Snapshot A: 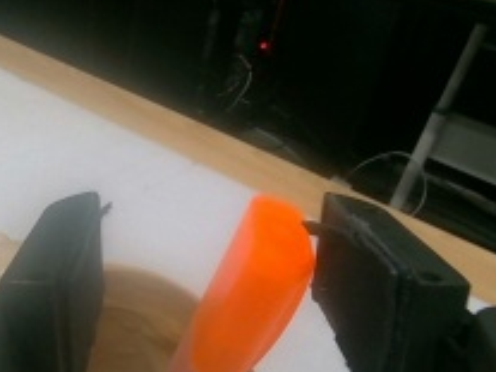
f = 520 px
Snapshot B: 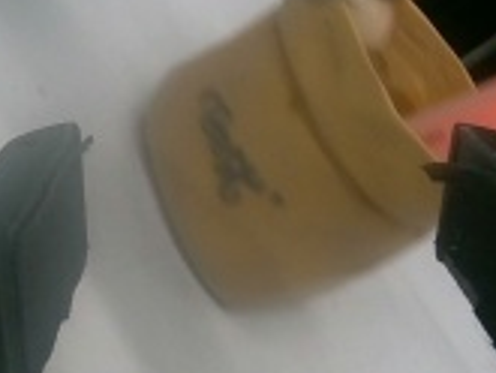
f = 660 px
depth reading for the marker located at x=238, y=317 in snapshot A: 0.1 m.
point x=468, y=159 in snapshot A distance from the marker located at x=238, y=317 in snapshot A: 1.6 m.
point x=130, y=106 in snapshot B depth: 0.2 m.
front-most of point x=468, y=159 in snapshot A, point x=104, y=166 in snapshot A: Point x=104, y=166 in snapshot A.
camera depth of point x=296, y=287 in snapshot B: 0.2 m.
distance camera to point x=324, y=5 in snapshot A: 1.7 m.
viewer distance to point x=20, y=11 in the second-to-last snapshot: 1.3 m.
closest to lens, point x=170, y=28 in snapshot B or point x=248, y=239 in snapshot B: Point x=248, y=239 in snapshot B.
